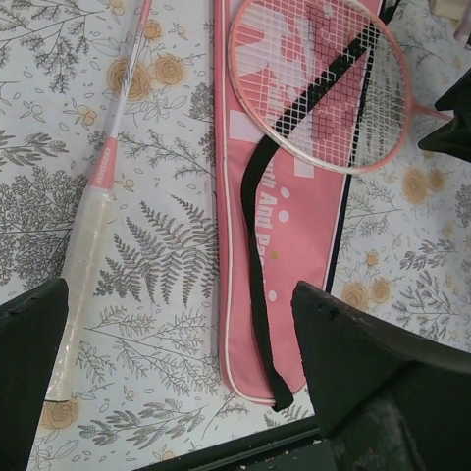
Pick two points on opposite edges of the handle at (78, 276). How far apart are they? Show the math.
Real size ≈ 16.0 cm
Edge pixels: (52, 401), (97, 188)
Size in the image = √((97 - 52)² + (401 - 188)²) = 218 px
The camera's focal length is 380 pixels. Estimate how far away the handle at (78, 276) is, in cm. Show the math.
Distance from the camera = focal length × real size / size in the image = 380 × 16.0 / 218 = 27.9 cm
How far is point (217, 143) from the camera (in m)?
0.36
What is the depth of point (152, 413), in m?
0.33
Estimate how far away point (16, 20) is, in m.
0.30
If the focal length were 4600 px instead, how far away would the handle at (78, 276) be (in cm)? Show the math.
Distance from the camera = focal length × real size / size in the image = 4600 × 16.0 / 218 = 337.6 cm
